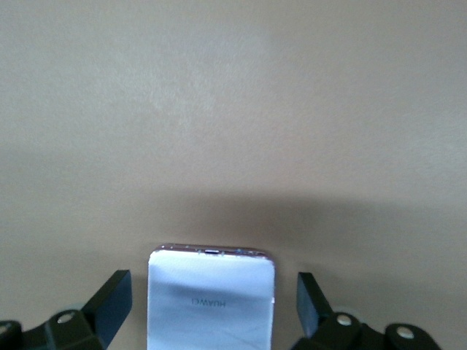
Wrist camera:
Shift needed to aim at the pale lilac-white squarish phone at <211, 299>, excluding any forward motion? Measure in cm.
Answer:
left: 0.3; down: 1.3
